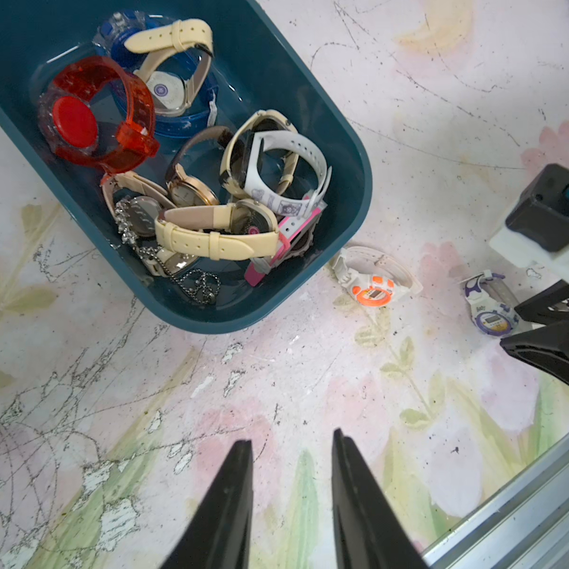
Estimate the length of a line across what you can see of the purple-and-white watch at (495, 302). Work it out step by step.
Physical span ~ 3.9 cm
Endpoints: (470, 314), (514, 295)
Span in pixels = sqrt((514 - 470)**2 + (314 - 295)**2) = 48 px
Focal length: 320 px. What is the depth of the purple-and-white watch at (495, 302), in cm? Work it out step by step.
Distance from the camera = focal length * physical span / span in pixels = 320 * 3.9 / 48 = 26.0 cm
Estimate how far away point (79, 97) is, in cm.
21.4
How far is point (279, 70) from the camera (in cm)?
22.1
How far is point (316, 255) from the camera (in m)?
0.196
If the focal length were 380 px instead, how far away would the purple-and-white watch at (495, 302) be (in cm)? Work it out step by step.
Distance from the camera = focal length * physical span / span in pixels = 380 * 3.9 / 48 = 30.9 cm
